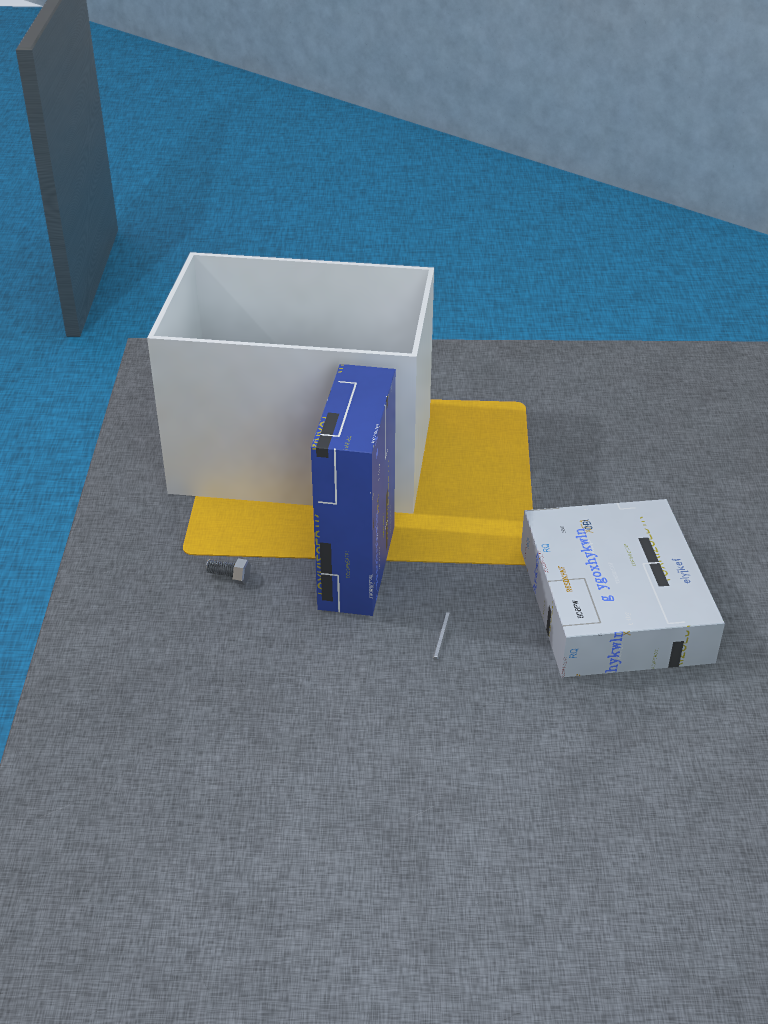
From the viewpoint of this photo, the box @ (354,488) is 132 cm away.
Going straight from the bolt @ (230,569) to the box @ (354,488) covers 22 cm.
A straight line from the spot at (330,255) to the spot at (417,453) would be 247 cm long.
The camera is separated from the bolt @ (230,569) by 146 cm.
